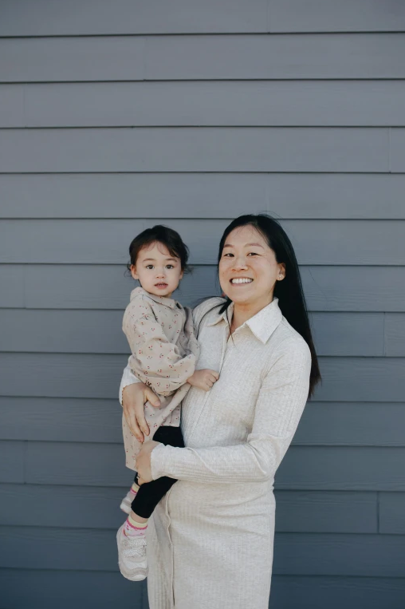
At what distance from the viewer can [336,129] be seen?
2288 mm

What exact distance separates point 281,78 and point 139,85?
59cm

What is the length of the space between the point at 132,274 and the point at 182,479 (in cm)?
80

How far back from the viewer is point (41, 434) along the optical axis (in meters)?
2.39

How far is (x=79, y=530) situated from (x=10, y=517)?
0.31m

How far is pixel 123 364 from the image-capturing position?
237 cm

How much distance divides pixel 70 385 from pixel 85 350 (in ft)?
0.55

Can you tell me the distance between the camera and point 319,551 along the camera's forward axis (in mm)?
2364

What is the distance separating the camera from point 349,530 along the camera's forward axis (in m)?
2.35

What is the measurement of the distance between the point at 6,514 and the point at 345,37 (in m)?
2.50

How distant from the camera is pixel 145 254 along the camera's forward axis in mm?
1968

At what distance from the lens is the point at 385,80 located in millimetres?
2273

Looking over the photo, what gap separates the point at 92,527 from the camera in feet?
7.89

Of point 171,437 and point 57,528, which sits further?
point 57,528

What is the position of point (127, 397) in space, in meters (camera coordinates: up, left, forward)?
(-0.31, 0.25, 1.81)

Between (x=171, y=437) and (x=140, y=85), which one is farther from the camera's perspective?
(x=140, y=85)

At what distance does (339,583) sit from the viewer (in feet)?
7.80

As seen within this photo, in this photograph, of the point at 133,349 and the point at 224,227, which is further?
the point at 224,227

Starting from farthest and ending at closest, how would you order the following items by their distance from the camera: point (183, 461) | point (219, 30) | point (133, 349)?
point (219, 30), point (133, 349), point (183, 461)

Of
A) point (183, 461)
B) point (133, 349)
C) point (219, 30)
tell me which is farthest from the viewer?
point (219, 30)

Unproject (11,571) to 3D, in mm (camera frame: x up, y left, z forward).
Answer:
(-1192, 852, 2461)

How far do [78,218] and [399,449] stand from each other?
5.51ft

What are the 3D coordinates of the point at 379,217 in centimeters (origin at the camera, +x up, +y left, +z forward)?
(36, -74, 229)
